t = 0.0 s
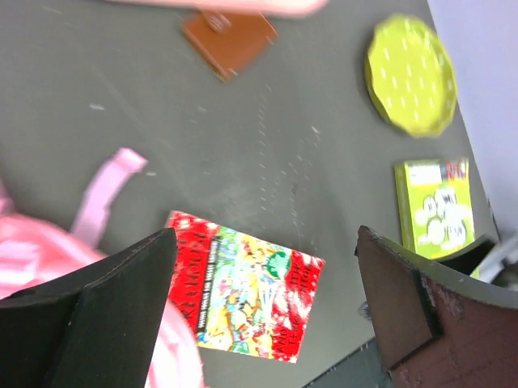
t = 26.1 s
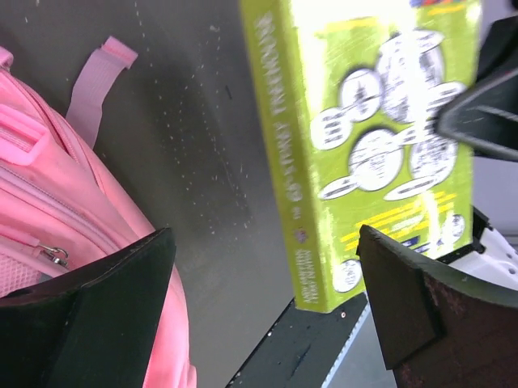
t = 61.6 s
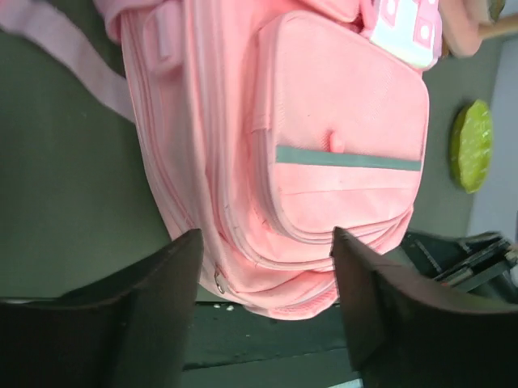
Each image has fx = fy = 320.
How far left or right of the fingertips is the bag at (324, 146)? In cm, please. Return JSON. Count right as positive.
{"right_cm": 4.1}
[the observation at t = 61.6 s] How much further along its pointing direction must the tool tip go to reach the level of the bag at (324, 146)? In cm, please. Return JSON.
{"estimate_cm": 8.8}
